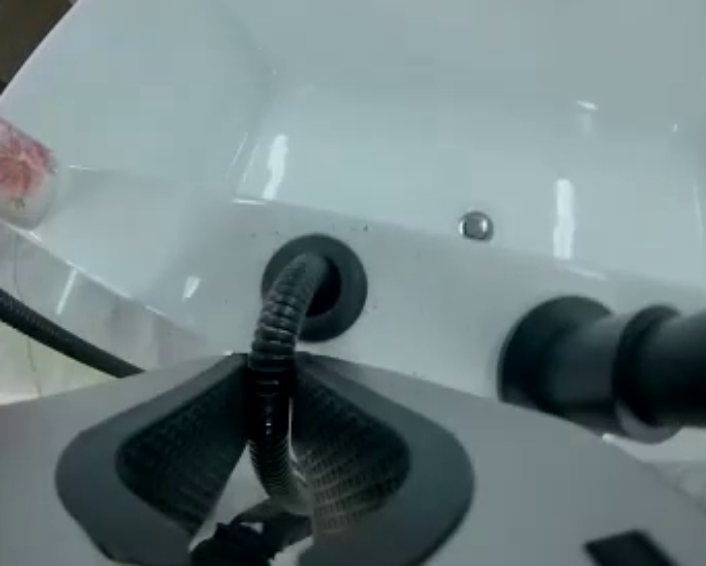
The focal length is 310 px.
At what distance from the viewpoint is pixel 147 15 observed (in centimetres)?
38.5

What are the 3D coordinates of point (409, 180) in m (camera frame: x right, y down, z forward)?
(0.132, -0.221, 0.677)

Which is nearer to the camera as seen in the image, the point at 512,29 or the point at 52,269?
the point at 512,29

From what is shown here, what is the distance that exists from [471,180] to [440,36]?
0.314 meters

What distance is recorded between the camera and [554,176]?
0.636 metres

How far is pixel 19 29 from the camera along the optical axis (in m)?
0.458

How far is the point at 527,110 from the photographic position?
0.616 meters

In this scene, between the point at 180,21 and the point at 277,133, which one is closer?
the point at 180,21

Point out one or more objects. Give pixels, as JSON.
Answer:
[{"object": "black ring", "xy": [316, 284]}, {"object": "black ribbed hose", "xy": [275, 376]}]

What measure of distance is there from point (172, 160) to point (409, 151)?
551mm

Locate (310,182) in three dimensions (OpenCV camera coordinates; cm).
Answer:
(-9.6, -23.5, 70.8)

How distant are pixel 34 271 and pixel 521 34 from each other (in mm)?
1682

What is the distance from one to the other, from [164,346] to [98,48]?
0.724 m

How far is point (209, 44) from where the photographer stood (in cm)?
55.3

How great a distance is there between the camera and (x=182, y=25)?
0.469 m

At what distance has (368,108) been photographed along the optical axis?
71.9 cm

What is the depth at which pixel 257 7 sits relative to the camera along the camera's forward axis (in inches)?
20.26
